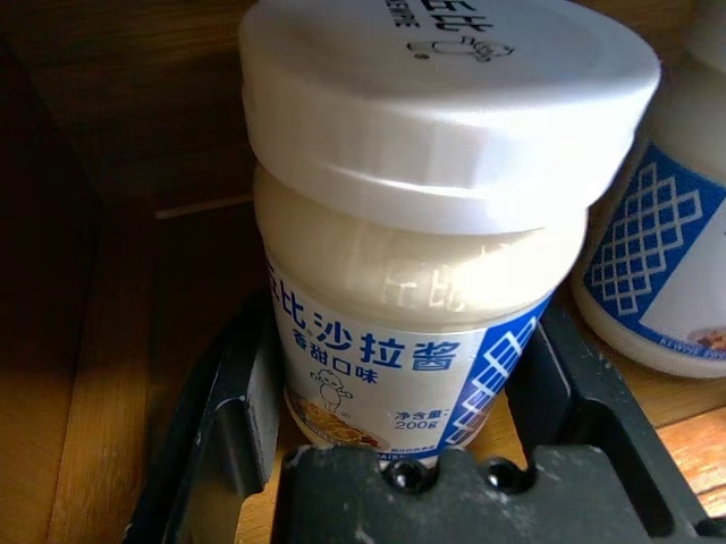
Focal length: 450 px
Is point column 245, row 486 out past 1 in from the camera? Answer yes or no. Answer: Yes.
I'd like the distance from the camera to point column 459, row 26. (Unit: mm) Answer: Roughly 62 mm.
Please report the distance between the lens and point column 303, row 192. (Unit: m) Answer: Roughly 0.06 m.
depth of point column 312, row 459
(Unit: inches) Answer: Roughly 2 in.
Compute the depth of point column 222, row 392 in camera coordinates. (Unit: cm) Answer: Roughly 7 cm.
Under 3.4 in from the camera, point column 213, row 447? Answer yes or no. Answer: Yes.
